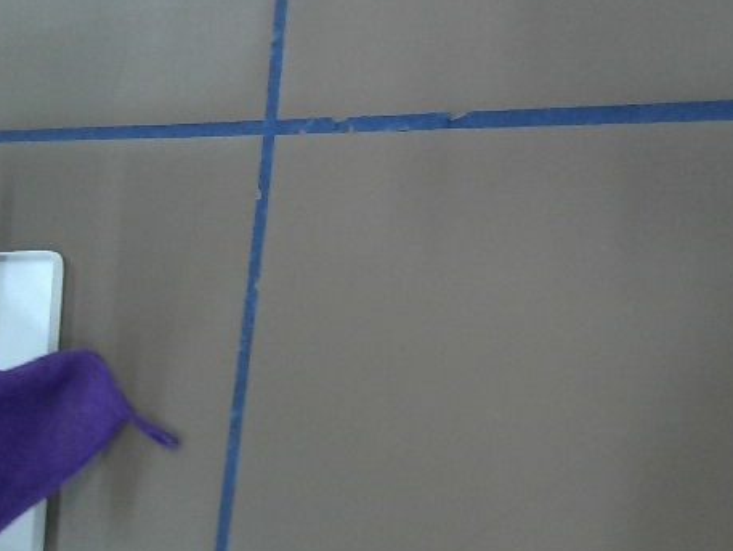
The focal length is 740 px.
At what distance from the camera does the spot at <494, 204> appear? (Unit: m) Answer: ~0.41 m
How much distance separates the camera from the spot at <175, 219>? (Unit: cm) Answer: ~52 cm
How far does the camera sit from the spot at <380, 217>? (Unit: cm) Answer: ~44 cm
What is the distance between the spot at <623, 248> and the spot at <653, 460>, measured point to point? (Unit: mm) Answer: ~104 mm
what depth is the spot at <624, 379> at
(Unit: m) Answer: ~0.36 m
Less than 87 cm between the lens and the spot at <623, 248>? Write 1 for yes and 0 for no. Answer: 1
